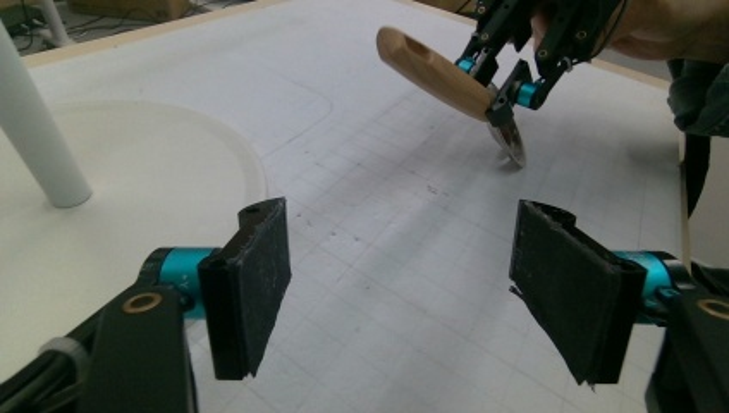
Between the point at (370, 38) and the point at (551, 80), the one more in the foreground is the point at (551, 80).
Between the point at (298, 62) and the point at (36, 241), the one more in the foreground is the point at (36, 241).
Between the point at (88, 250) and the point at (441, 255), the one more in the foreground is the point at (88, 250).
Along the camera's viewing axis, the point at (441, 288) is 20 cm out.
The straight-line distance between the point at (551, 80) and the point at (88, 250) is 28 cm.
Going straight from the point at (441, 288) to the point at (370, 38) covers 36 cm.
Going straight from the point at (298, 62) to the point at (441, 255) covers 27 cm.
